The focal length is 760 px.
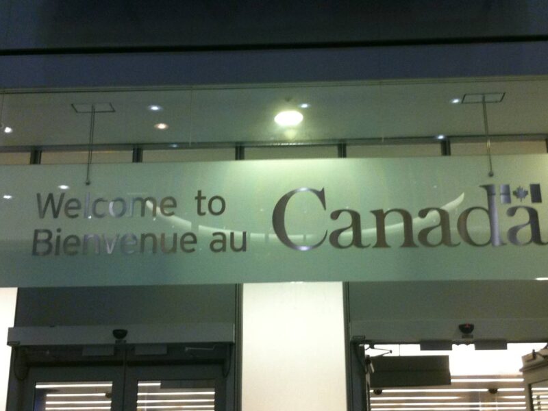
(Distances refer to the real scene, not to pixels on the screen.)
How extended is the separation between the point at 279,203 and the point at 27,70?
85.6 inches

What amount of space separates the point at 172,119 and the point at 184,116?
116 millimetres

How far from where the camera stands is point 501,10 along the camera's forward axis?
18.6 ft

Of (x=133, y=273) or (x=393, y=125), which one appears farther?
(x=393, y=125)

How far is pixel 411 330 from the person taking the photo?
6192 mm

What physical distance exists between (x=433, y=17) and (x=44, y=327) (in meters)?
3.99

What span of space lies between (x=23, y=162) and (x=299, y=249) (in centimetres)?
299

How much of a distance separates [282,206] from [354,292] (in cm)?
124

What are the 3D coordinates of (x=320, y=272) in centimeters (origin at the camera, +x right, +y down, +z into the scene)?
(33, 48, 540)

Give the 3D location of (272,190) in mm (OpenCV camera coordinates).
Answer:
(-13, -114, 5637)

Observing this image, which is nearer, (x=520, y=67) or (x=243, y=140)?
(x=520, y=67)

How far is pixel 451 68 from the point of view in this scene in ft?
18.5

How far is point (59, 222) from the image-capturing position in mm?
5572

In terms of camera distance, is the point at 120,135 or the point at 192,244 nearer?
the point at 192,244

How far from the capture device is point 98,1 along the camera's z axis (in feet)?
19.1

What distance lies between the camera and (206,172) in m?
5.70

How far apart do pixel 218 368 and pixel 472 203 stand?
8.08 feet

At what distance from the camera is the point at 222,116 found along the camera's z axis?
20.5 feet

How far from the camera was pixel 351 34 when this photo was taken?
5.67m

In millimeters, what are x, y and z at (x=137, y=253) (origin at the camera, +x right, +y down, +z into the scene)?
(-983, 347, 5487)

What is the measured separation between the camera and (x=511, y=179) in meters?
5.59
